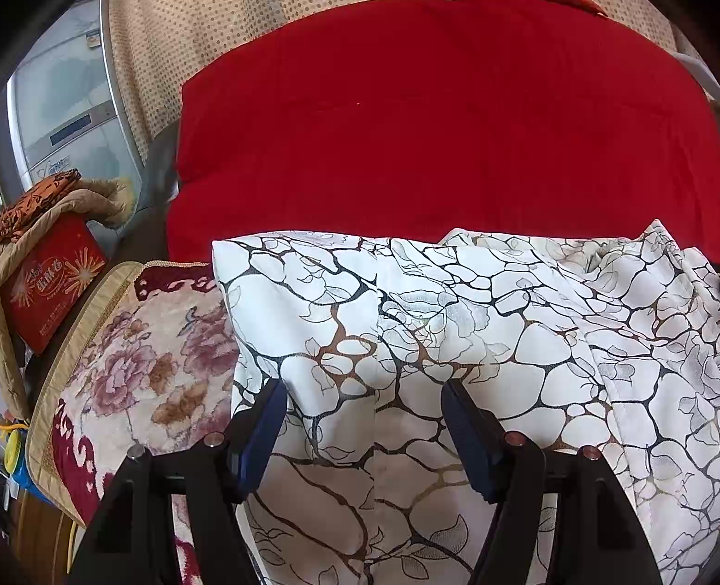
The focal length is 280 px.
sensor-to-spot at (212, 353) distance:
26.6cm
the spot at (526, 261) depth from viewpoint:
19.7cm
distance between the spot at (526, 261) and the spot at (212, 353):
31.0cm
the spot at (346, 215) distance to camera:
40.7cm
